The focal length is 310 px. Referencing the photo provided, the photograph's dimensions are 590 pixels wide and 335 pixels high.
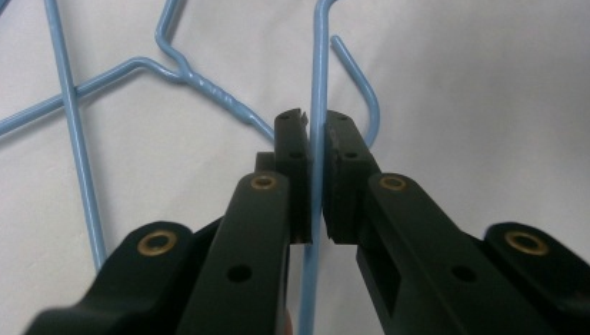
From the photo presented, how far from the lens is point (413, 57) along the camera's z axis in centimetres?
14.6

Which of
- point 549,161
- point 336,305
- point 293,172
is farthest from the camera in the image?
point 549,161

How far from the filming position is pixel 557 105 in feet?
0.479

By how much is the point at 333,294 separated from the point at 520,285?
0.241 feet

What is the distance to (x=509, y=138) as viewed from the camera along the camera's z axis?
139mm

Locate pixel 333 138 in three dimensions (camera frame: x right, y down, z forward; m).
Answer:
(0.010, -0.008, 0.081)

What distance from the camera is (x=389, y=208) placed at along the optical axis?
0.062 metres

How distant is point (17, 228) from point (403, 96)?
0.162m

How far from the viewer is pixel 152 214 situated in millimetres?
117

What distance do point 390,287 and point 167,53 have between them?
12.5cm

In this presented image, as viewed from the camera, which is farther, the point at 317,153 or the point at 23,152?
the point at 23,152

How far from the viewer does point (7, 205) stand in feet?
0.372

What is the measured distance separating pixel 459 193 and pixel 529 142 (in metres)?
0.044

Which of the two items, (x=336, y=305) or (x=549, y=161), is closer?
(x=336, y=305)

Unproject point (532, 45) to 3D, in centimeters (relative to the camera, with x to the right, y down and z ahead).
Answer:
(11.8, -6.1, 15.4)

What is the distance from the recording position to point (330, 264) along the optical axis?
0.387ft

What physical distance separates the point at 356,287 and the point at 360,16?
0.123 metres

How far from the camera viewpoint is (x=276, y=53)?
0.140m

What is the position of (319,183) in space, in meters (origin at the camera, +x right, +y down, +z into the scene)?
(0.007, 0.005, 0.087)

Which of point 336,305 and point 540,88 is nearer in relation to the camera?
point 336,305

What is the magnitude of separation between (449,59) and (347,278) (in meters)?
0.112

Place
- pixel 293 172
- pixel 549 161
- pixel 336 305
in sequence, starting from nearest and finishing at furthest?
pixel 293 172 → pixel 336 305 → pixel 549 161

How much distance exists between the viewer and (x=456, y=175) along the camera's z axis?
0.132 m
